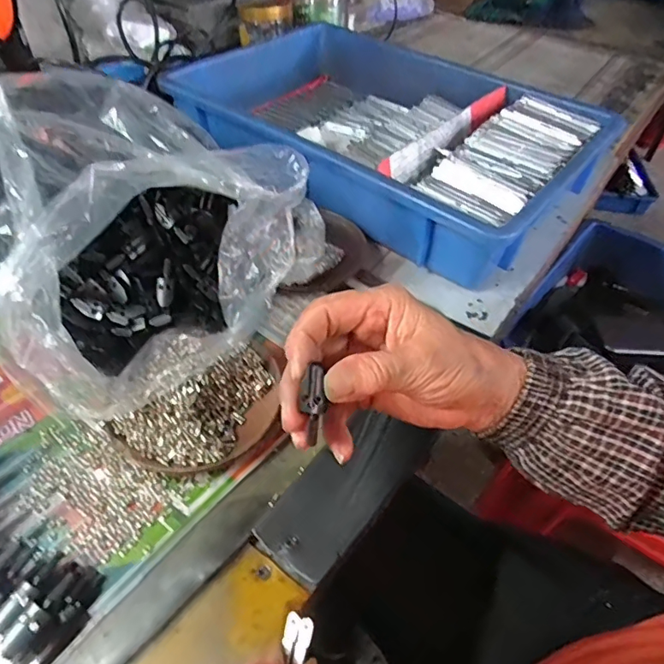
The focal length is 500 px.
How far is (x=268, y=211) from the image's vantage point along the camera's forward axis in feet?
1.23

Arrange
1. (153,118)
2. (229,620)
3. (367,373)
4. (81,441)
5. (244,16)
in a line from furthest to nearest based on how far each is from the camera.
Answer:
1. (244,16)
2. (153,118)
3. (81,441)
4. (229,620)
5. (367,373)

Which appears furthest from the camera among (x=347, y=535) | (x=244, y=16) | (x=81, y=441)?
(x=244, y=16)

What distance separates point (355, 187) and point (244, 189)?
0.14 m

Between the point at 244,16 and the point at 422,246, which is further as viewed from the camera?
the point at 244,16

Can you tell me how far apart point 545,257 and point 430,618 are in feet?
1.14

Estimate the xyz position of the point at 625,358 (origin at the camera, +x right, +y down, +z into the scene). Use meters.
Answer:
(0.305, 0.028, 0.514)

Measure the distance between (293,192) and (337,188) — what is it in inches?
5.24

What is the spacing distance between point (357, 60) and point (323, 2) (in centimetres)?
10.2

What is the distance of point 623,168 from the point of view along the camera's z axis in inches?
65.45

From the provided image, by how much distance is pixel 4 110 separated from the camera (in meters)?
0.34

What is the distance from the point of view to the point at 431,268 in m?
0.46

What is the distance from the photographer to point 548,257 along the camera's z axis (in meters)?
0.50

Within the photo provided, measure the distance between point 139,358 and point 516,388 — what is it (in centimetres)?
23.5

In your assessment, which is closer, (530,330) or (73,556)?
(73,556)

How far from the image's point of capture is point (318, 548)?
28.1cm

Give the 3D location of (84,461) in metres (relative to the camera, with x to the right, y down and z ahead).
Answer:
(-0.160, 0.084, 0.319)

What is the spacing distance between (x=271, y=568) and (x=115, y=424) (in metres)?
0.13

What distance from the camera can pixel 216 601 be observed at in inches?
10.54

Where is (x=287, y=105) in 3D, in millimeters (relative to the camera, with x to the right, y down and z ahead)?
(-61, -315, 690)

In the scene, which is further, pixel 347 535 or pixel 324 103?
pixel 324 103

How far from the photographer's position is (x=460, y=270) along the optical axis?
1.439 feet

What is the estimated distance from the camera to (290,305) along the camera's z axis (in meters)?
0.42
